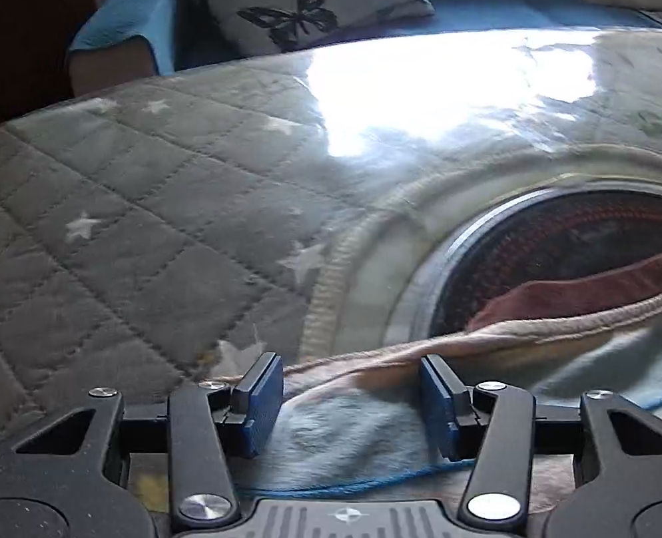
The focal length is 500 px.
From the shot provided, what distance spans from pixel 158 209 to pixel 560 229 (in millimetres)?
209

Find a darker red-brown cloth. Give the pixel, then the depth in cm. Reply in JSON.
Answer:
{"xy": [599, 283], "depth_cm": 18.8}

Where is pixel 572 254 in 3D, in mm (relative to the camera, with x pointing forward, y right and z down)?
(212, 112, -6)

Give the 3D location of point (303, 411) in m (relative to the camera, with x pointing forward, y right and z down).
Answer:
(0.150, -0.009, 0.044)

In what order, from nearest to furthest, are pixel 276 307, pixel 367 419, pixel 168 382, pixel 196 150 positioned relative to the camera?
1. pixel 367 419
2. pixel 168 382
3. pixel 276 307
4. pixel 196 150

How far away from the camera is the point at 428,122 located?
0.961 ft

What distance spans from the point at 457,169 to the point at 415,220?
0.047 metres

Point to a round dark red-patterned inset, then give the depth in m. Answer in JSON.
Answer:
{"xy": [579, 238], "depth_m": 0.218}

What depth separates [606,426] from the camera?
80mm

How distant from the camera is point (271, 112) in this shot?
317mm

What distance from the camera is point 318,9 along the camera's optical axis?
1.153 meters

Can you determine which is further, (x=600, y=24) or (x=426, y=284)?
(x=600, y=24)

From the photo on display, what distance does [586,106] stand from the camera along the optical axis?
11.65 inches

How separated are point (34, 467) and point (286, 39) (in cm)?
124.6

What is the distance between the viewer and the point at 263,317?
0.202 m

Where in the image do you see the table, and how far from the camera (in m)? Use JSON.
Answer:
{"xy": [80, 204], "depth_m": 0.268}

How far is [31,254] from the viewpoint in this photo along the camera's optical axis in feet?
0.794

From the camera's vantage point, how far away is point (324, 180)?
261mm

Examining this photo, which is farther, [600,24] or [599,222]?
[600,24]
